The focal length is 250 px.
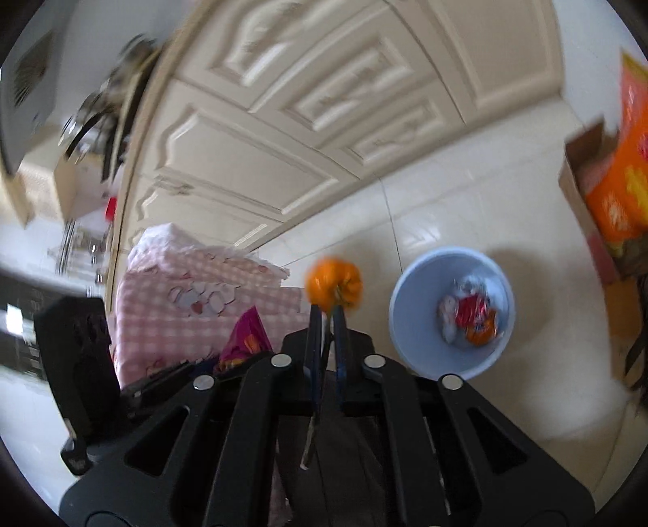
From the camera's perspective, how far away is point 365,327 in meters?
0.81

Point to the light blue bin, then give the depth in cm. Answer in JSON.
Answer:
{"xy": [409, 324], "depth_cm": 50.8}

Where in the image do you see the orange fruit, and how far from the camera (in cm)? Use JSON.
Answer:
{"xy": [334, 284], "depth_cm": 13.0}

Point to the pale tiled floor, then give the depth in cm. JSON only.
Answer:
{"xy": [425, 211], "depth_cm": 74.6}

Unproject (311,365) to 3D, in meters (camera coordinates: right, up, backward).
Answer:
(-0.005, -0.041, -0.083)

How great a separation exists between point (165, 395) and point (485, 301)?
643mm

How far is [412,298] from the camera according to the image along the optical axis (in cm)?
51.9

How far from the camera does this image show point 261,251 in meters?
1.33

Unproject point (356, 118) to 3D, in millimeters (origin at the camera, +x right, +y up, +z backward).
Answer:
(77, 338, -581)

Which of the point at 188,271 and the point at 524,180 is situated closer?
the point at 188,271

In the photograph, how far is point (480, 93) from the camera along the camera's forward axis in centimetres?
47.7

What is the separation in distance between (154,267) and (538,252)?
0.91 meters

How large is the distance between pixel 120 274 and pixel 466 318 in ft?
5.32

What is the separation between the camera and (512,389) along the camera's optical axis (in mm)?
447

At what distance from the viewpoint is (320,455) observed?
213 millimetres

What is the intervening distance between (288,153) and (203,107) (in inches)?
11.15

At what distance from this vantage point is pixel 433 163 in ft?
2.46

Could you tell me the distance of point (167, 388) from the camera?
5.80 inches

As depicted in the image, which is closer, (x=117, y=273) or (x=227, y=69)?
(x=227, y=69)

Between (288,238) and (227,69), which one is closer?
(227,69)
